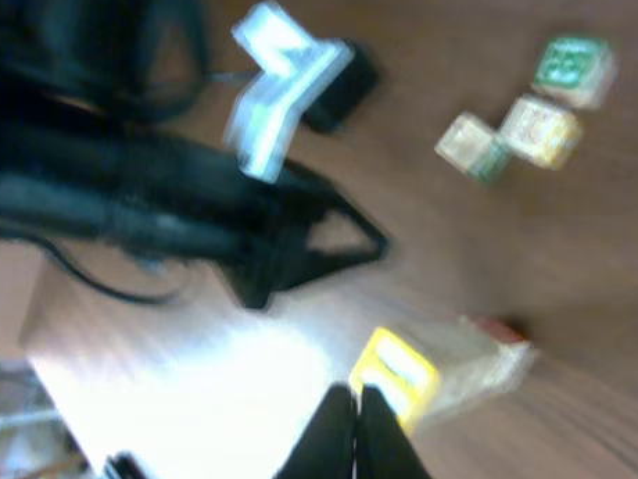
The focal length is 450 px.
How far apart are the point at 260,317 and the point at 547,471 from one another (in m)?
0.270

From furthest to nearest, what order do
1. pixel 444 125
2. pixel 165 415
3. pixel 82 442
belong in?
pixel 82 442, pixel 165 415, pixel 444 125

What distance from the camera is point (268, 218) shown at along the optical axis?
8.04 inches

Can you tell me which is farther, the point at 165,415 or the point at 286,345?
the point at 165,415

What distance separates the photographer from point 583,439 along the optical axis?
25.5 centimetres

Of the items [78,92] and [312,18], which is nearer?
[78,92]

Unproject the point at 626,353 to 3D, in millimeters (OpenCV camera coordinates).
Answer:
(179, 66, 247)

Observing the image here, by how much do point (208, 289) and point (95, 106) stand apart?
0.324m

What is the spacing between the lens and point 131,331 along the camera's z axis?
0.574 m

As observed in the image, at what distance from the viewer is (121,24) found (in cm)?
16.6

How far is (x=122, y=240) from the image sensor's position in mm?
193

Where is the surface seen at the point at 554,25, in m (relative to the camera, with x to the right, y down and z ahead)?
(0.161, -0.146, 0.295)

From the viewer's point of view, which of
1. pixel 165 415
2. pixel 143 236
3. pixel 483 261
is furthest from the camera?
pixel 165 415

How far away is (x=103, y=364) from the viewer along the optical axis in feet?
1.982

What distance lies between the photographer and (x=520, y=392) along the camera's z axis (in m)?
0.281

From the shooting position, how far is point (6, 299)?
739 mm

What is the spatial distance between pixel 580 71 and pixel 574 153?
51 millimetres

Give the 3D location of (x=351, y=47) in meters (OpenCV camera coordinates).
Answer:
(0.015, -0.087, 0.203)

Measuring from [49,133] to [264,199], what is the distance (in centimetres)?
8.6

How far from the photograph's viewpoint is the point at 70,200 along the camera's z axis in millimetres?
177

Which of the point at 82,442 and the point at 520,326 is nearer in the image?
the point at 520,326

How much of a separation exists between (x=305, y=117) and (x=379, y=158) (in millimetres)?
171

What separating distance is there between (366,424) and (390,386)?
0.106 m
